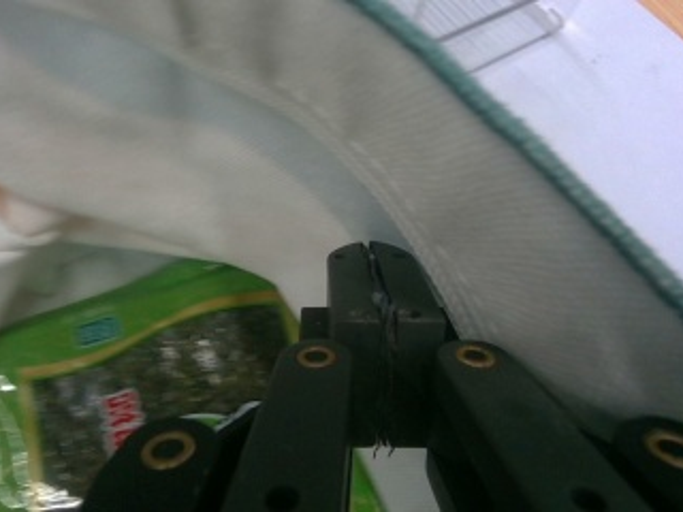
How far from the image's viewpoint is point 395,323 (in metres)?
0.078

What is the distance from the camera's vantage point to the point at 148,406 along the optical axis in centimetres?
13.9

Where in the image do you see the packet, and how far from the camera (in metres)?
[154, 374], 0.143 metres

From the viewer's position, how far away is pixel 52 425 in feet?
0.440

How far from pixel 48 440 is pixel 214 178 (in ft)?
0.321

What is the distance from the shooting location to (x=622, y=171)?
0.699ft

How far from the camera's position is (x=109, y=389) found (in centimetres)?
13.9

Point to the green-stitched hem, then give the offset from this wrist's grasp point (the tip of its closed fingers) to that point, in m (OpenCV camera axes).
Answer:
(560,182), offset (0.025, -0.017, -0.046)

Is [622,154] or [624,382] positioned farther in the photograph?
[622,154]

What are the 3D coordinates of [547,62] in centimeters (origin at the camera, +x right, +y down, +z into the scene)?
(10.3, -9.7, 23.4)

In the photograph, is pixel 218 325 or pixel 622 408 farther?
pixel 218 325

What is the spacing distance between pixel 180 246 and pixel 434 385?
3.74 inches

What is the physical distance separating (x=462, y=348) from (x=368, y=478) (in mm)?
76

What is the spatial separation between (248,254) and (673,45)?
25.8 centimetres

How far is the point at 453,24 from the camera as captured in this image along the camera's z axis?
0.786 feet

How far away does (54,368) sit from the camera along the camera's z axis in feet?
0.456

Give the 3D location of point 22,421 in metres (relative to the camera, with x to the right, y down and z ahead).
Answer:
(-0.094, 0.049, 0.133)

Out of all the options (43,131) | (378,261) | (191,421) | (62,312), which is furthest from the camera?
(62,312)

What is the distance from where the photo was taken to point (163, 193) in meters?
0.105
